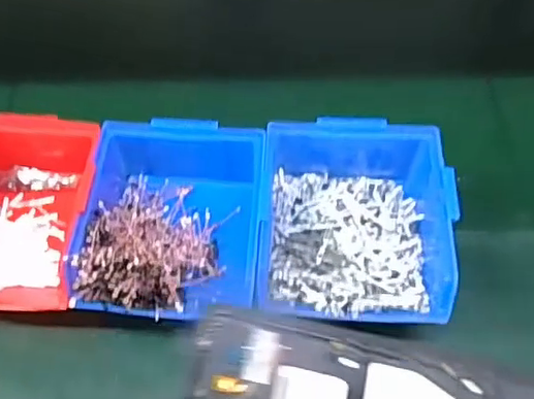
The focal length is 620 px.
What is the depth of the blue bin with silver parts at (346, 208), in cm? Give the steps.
Opposite edges: (360, 118), (360, 322)
True size ~ 14.4 cm
Size in the image = 322 - 118 = 204 px
Depth = focal length * true size / size in the image = 620 * 14.4 / 204 = 43.8 cm
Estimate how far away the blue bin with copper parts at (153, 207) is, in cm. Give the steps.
Opposite edges: (166, 119), (166, 319)
True size ~ 14.6 cm
Size in the image = 319 - 119 = 200 px
Depth = focal length * true size / size in the image = 620 * 14.6 / 200 = 45.3 cm
